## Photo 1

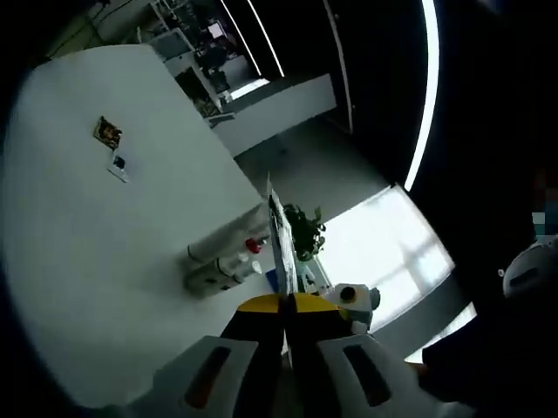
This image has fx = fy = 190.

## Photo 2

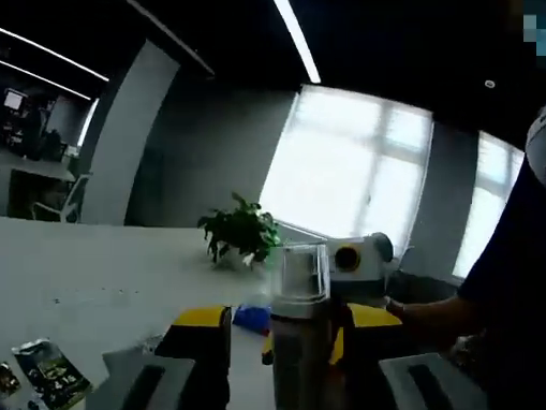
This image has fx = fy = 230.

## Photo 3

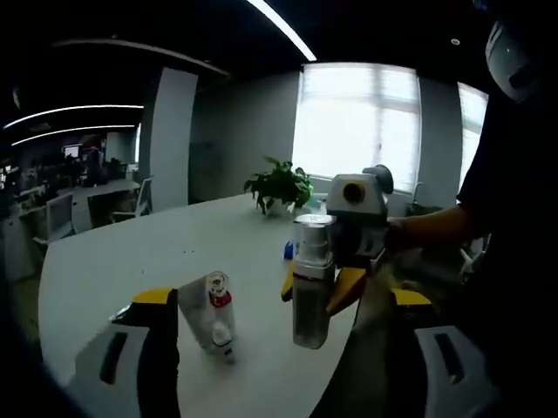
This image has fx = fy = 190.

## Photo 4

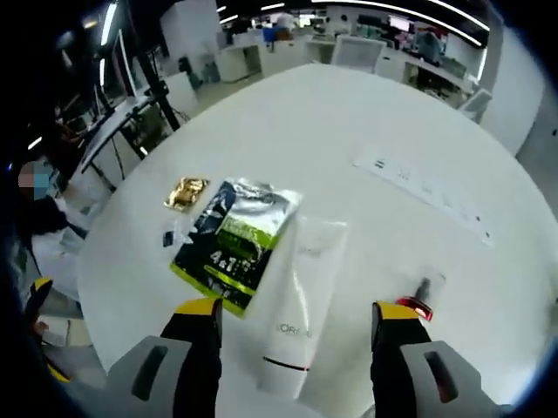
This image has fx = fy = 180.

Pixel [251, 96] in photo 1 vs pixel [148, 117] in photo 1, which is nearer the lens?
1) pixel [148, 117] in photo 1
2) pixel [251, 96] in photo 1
1)
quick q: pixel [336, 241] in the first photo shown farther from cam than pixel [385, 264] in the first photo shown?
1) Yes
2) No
1)
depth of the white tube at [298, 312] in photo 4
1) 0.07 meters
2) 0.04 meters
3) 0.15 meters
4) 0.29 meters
3)
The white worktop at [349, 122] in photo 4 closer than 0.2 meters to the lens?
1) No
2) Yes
1)
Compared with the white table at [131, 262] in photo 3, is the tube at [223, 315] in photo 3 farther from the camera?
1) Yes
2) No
2)
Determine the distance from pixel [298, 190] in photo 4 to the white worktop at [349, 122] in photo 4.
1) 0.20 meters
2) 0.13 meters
1)
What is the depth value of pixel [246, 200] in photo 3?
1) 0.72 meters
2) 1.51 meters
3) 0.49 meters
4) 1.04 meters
2)
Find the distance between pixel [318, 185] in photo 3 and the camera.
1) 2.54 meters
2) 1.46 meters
1)
